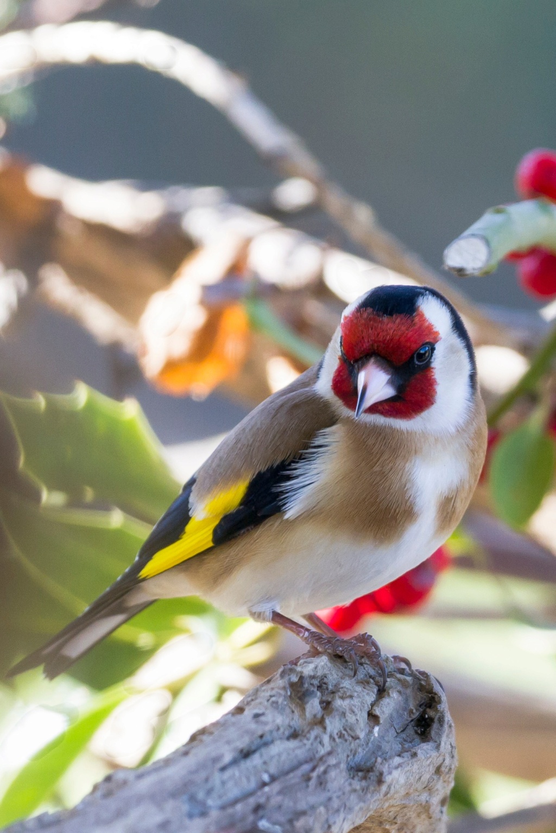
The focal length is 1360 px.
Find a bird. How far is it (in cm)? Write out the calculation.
Location: (318, 484)
Edge pixels: (48, 677), (472, 351)
Size in pixels = √((472 − 48)² + (677 − 351)²) = 535 px
Actual size ≈ 11.0 cm
Distance from the camera = focal length × actual size ÷ size in pixels = 1360 × 11.0 ÷ 535 = 28.0 cm
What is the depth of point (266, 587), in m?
0.284
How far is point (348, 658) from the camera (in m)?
0.264
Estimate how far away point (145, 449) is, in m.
0.334
